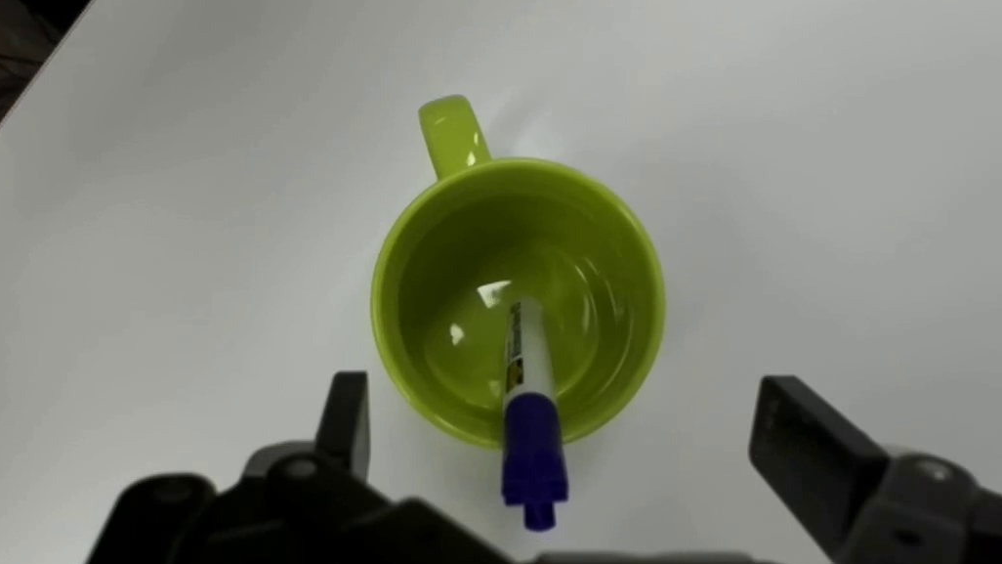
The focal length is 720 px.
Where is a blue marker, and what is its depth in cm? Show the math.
Pixel: (532, 469)
Edge pixels: (503, 414), (557, 414)
Size in pixels = 557 - 503 = 54 px
Real size ≈ 1.4 cm
Depth = focal length × real size / size in pixels = 720 × 1.4 / 54 = 18.7 cm
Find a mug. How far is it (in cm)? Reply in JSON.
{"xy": [516, 232], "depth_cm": 27.2}
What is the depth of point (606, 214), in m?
0.215
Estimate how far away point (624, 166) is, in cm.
30.5
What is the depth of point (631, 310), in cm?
23.1
